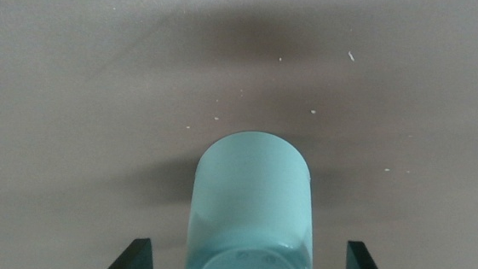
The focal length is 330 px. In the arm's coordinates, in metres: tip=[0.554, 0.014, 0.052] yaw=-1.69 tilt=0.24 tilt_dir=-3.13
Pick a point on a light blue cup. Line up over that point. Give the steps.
Light blue cup: pixel (249, 264)
Where the gripper would land: (253, 248)
Error right in the image ≈ -0.001 m
Error up in the image ≈ 0.014 m (as if seen from straight overhead; perspective puts the point's pixel below the landing spot)
Image right, in the arm's axes = (cos(yaw), sin(yaw)) = (cos(-1.69), sin(-1.69)) = (-0.119, -0.993)
Image up, in the arm's axes = (-sin(yaw), cos(yaw)) = (0.993, -0.119)
Move = error right × image right + error up × image up = -0.001 × (-0.119, -0.993) + 0.014 × (0.993, -0.119) = (0.014, -0.001) m
Target = tip + move = (0.554, 0.014) + (0.014, -0.001) = (0.568, 0.013) m
Length of the move = √(0.014² + (-0.001)²) = 0.014 m
Lined up before the move (within 0.02 m)? 0.014 < 0.02, so yes
